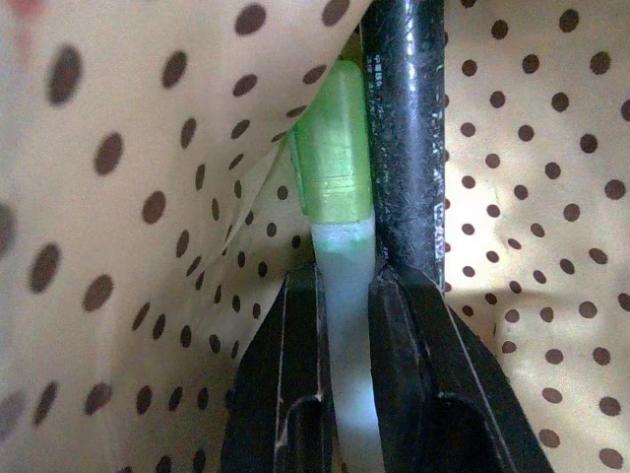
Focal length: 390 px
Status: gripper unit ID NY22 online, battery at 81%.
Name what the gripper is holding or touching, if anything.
a pen-like item with a green cap

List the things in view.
green-capped pen-like item, black cylindrical stick, polka-dot fabric, black gripper jaws

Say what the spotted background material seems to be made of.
It seems to be made of fabric.

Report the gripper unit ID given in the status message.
The gripper unit ID is NY22.

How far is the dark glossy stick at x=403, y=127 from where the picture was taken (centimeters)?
Approx. 8.7 centimetres

